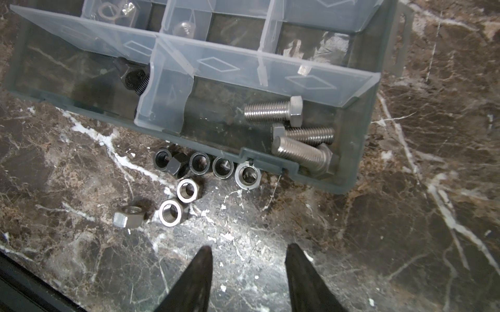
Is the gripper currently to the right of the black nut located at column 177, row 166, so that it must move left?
yes
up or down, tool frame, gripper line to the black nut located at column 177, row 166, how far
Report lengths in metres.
Offset is 0.008 m up.
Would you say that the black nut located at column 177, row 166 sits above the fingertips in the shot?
Yes.
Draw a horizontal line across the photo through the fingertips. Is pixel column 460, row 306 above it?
No.
